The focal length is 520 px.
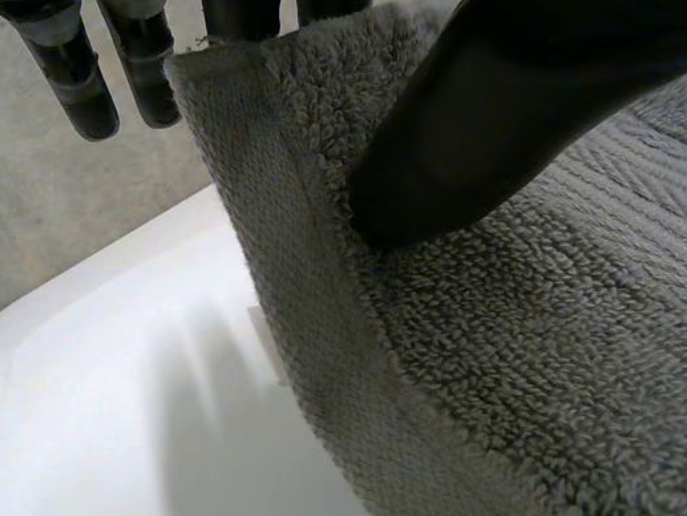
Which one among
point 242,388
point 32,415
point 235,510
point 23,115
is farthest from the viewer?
point 23,115

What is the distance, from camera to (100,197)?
1.723ft

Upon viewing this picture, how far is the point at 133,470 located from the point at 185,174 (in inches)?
15.48

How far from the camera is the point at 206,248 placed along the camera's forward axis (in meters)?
0.396

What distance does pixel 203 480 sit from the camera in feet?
0.631

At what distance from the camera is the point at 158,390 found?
0.257 m

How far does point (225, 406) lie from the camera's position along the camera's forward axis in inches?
8.86

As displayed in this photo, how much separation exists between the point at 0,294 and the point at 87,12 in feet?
0.952

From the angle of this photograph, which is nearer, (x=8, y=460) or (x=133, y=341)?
(x=8, y=460)

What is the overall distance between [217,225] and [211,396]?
228 millimetres

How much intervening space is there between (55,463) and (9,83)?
384mm

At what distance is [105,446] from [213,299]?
10.7 cm

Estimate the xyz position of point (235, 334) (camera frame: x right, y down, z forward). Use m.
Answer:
(-0.057, 0.041, 0.274)

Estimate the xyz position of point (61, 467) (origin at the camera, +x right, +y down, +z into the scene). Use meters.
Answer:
(-0.134, 0.100, 0.237)

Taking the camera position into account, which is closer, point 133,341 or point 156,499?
point 156,499

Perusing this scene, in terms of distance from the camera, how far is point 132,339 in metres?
0.317

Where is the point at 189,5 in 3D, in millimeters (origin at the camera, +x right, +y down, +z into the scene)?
(-153, -249, 511)

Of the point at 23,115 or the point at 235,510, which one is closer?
the point at 235,510

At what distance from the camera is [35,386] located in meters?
0.320

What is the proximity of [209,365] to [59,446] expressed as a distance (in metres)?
0.087

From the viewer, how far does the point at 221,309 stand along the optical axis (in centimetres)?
30.2

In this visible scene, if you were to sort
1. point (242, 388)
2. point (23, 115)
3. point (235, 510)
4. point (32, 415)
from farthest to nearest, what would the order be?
point (23, 115) > point (32, 415) > point (242, 388) > point (235, 510)

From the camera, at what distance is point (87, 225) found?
52.7 cm
